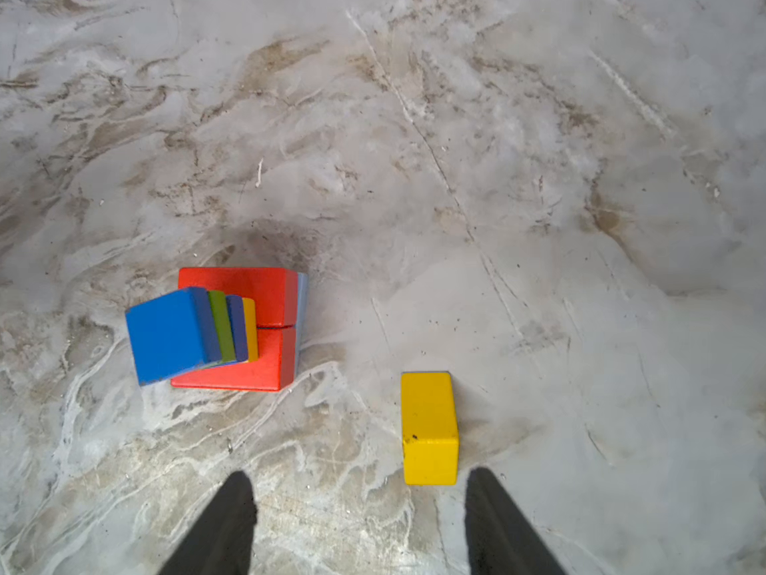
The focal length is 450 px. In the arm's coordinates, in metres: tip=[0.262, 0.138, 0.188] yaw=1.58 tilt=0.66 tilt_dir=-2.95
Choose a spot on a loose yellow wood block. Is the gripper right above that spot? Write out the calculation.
Loose yellow wood block: pixel (428, 426)
Spot straight below the gripper: (395, 384)
Error right in the image: about 0.018 m
Error up in the image: about -0.017 m
Image right, in the arm's axes = (cos(yaw), sin(yaw)) = (cos(1.58), sin(1.58)) = (-0.009, 1.000)
Image up, in the arm's axes = (-sin(yaw), cos(yaw)) = (-1.000, -0.009)
Move = error right * image right + error up * image up = 0.018 * (-0.009, 1.000) + (-0.017) * (-1.000, -0.009) = (0.017, 0.018) m
Target = tip + move = (0.262, 0.138) + (0.017, 0.018) = (0.279, 0.156) m
Length of the move = sqrt(0.017^2 + 0.018^2) = 0.025 m
Lined up (within 0.02 m)? 0.025 >= 0.02, so no
